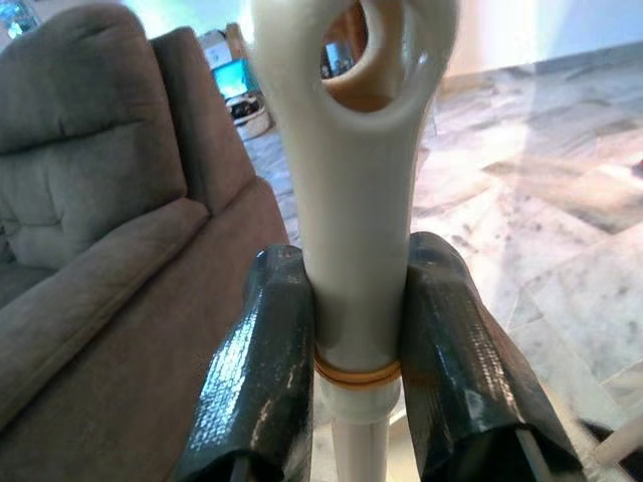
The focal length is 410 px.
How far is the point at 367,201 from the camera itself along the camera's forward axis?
2.61 inches

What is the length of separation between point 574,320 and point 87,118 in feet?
3.762

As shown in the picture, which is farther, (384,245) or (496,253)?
(496,253)

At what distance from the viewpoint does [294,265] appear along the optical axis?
8.3 cm

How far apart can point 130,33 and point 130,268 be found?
0.464 m

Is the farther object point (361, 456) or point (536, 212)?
point (536, 212)

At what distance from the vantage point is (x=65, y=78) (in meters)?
0.789

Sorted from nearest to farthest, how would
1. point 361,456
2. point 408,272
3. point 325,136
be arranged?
point 325,136
point 408,272
point 361,456

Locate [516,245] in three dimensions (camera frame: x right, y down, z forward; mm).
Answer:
(577, 16, 1226)

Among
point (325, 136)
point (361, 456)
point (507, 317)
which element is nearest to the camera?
point (325, 136)

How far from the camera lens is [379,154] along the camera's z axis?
62mm

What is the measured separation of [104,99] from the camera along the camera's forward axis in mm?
792

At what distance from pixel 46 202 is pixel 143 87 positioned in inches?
15.16

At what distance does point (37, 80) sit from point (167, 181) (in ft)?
1.021

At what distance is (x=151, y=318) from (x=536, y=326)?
2.829 feet

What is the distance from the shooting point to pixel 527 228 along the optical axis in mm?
1270

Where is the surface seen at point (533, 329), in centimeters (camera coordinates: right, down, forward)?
(49.8, 21.4, 97.1)

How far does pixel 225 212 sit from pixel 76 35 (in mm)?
439

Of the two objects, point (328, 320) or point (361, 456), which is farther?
point (361, 456)

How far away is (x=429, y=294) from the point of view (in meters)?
0.074

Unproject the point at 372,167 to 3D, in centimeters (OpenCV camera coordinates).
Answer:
(0.7, -1.1, 6.3)

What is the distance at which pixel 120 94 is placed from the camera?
0.793 m

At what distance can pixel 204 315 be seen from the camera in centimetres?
88.4
